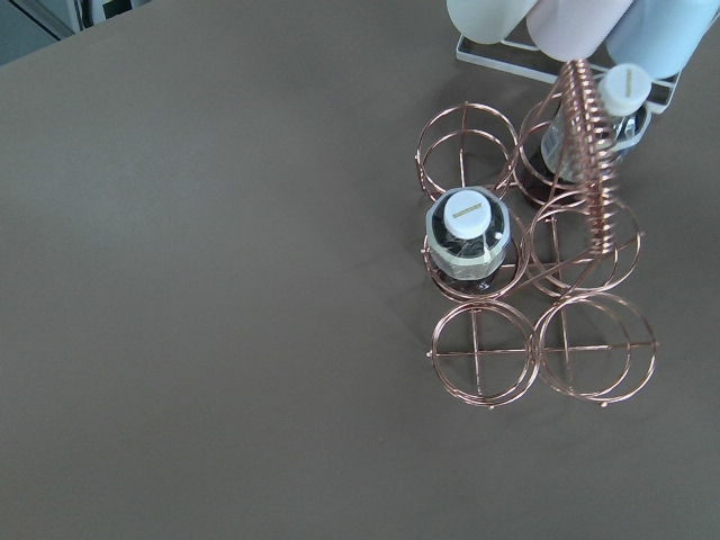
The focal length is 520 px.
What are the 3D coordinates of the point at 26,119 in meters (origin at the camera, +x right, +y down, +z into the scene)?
(-0.446, -0.205, 0.695)

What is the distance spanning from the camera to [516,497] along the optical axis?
51.0cm

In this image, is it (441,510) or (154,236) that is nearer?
(441,510)

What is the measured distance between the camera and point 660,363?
514mm

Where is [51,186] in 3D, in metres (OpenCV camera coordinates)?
(-0.395, -0.111, 0.667)

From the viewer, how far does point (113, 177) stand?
2.149 ft

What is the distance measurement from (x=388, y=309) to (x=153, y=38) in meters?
0.478

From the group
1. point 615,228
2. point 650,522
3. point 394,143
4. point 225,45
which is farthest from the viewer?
point 225,45

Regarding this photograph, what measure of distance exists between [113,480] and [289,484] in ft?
0.661

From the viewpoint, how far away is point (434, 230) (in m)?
0.440

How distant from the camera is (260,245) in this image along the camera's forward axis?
60.6 centimetres

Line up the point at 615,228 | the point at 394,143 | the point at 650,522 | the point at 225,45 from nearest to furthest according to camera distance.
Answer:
1. the point at 650,522
2. the point at 615,228
3. the point at 394,143
4. the point at 225,45

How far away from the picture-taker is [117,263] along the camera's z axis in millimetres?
630

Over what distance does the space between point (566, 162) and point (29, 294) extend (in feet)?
2.071

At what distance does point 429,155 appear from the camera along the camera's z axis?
0.596m

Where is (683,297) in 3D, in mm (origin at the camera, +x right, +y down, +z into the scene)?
(323, 24, 523)

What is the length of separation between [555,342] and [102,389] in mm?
502

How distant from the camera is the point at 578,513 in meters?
0.499

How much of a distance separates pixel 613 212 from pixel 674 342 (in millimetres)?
144

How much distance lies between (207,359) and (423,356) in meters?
0.241

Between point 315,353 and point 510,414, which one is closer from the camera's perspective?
point 510,414

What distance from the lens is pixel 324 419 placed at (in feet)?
1.818

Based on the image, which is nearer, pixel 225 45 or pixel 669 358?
pixel 669 358
